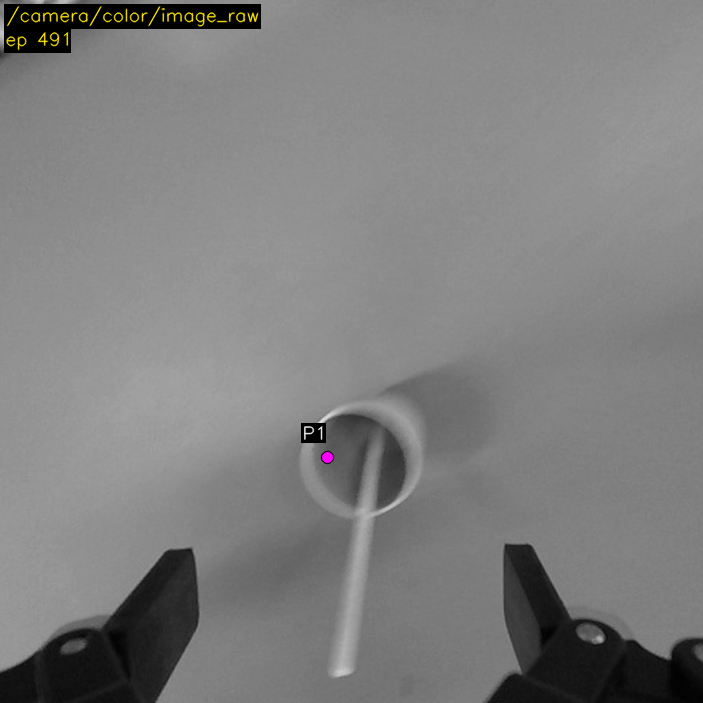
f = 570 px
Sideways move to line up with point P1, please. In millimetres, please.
left by 34

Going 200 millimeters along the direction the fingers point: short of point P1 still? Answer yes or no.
Yes.

